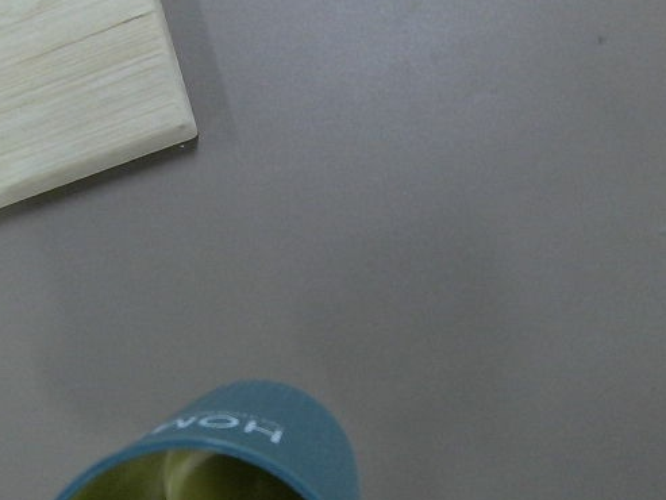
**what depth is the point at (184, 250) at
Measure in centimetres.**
31.2 centimetres

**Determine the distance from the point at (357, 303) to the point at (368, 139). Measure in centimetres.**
8.0 centimetres

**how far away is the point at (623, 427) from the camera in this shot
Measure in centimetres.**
27.9 centimetres

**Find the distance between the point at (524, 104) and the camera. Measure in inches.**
11.9 inches

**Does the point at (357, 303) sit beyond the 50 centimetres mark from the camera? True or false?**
false

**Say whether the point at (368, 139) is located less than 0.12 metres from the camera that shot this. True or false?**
false

